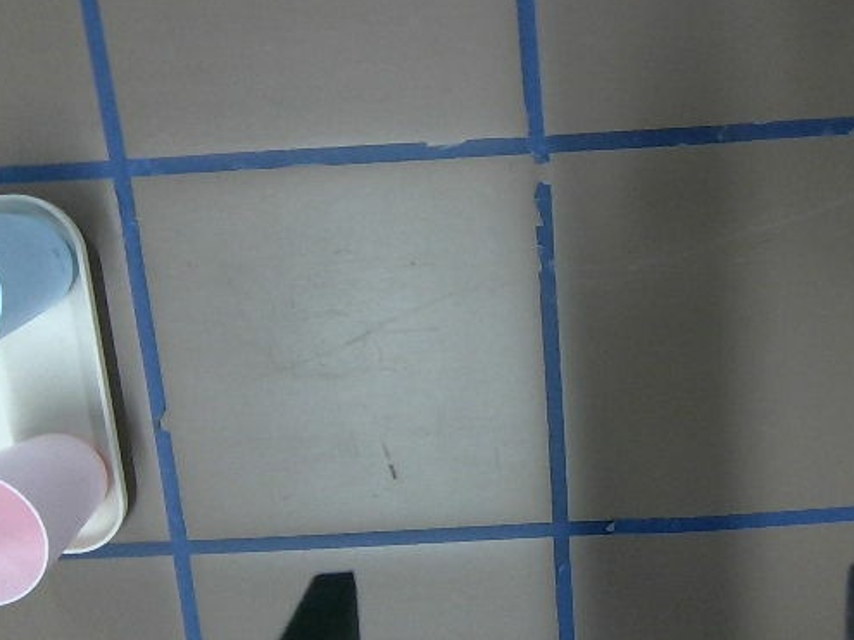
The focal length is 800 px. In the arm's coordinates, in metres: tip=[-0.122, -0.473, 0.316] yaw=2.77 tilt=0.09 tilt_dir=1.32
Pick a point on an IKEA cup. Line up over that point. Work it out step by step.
IKEA cup: at (42, 485)
Where the gripper would land: (551, 289)
Offset right in the image ≈ -0.274 m
Offset up in the image ≈ -0.091 m
Image right, in the arm's axes = (cos(yaw), sin(yaw)) = (cos(2.77), sin(2.77)) = (-0.932, 0.363)
Image up, in the arm's axes = (-sin(yaw), cos(yaw)) = (-0.363, -0.932)
Move = offset right × image right + offset up × image up = -0.274 × (-0.932, 0.363) + (-0.091) × (-0.363, -0.932) = (0.288, -0.015) m
Target = tip + move = (-0.122, -0.473) + (0.288, -0.015) = (0.166, -0.488) m
Length of the move = √(0.288² + (-0.015)²) = 0.288 m
Lined up before moving (within 0.02 m)? 0.288 ≥ 0.02, so no
